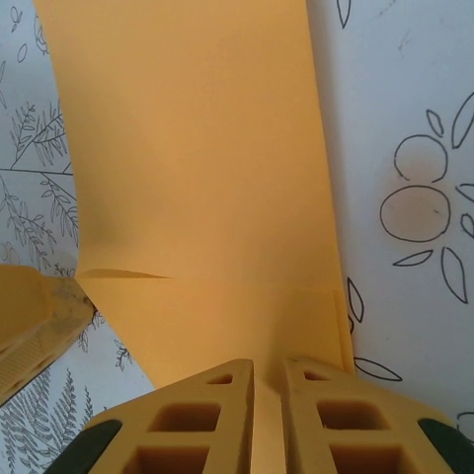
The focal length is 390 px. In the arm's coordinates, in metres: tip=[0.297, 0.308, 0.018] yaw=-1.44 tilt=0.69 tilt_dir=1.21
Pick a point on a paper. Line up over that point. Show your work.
Paper: at (197, 148)
Where the gripper would land: (274, 374)
Error right in the picture ≈ -0.022 m
Error up in the picture ≈ 0.054 m
Picture right, in the arm's axes = (cos(yaw), sin(yaw)) = (cos(-1.44), sin(-1.44)) = (0.130, -0.991)
Picture up, in the arm's axes = (-sin(yaw), cos(yaw)) = (0.991, 0.130)
Move = error right × picture right + error up × picture up = -0.022 × (0.130, -0.991) + 0.054 × (0.991, 0.130) = (0.051, 0.029) m
Target = tip + move = (0.297, 0.308) + (0.051, 0.029) = (0.348, 0.337) m
Distance to move = √(0.051² + 0.029²) = 0.059 m
Lined up to begin with (within 0.02 m)? 0.059 ≥ 0.02, so no
